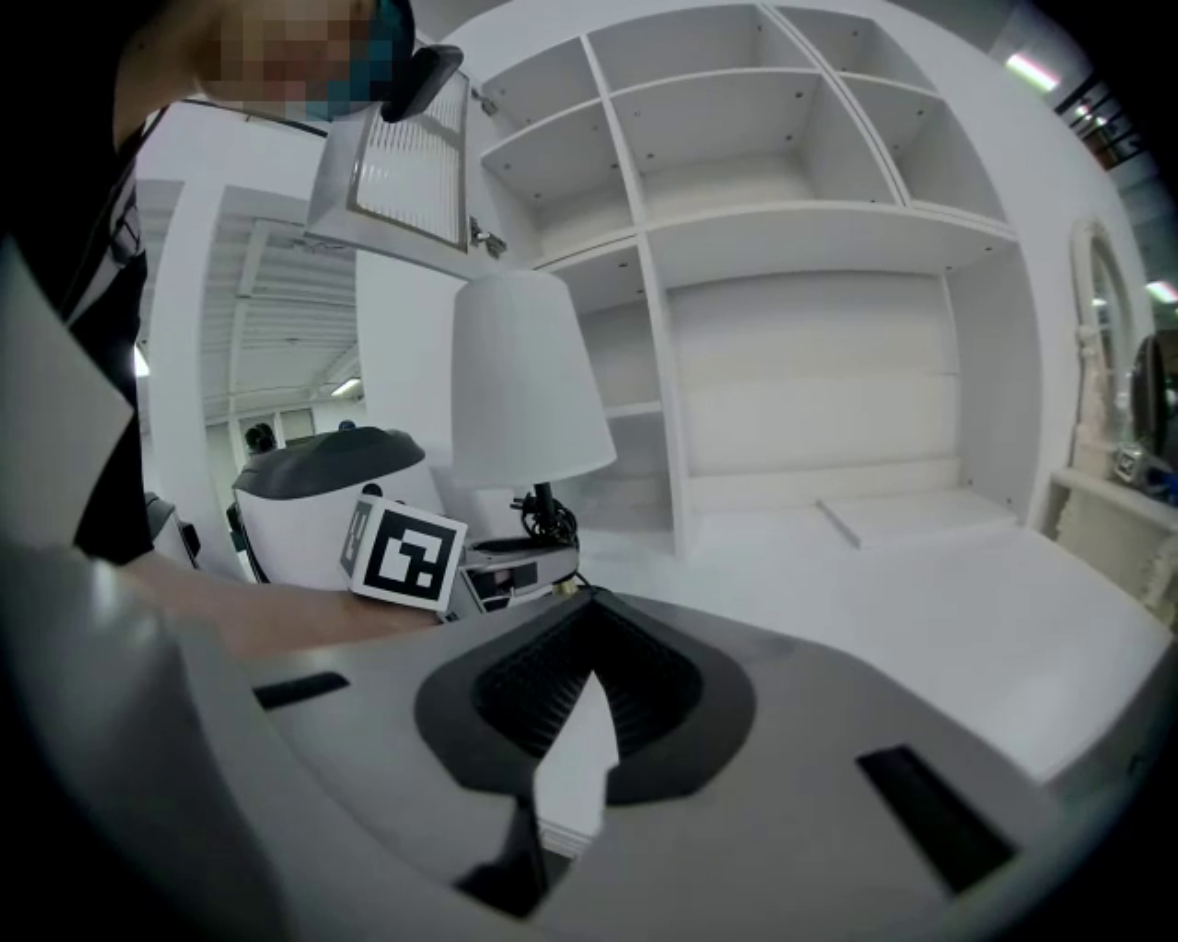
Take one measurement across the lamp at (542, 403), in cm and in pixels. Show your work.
Physical size ≈ 12.7 cm
Edge pixels: (451, 408), (598, 400)
Size in the image = √((598 - 451)² + (408 - 400)²) = 147 px
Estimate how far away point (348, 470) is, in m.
0.53
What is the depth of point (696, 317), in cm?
55.6
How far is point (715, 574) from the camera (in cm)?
39.0
